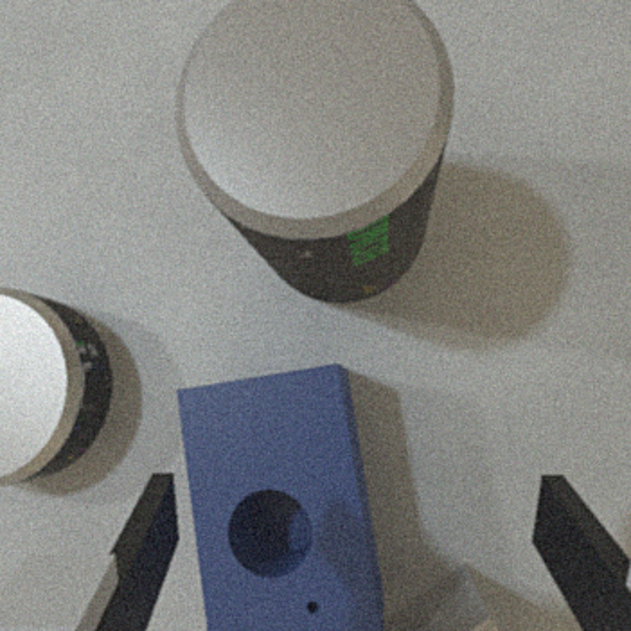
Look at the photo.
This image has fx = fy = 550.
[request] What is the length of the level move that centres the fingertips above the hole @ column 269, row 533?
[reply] 4.1 cm
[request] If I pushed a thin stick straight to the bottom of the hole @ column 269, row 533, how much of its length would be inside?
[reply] 3.5 cm
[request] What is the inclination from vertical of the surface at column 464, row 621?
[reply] 0 degrees
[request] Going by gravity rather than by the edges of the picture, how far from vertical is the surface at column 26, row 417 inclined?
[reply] 90 degrees
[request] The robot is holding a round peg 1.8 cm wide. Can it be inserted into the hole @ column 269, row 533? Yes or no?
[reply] yes
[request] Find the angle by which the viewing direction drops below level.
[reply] 79 degrees
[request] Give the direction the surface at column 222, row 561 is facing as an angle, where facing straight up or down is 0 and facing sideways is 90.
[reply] 0 degrees
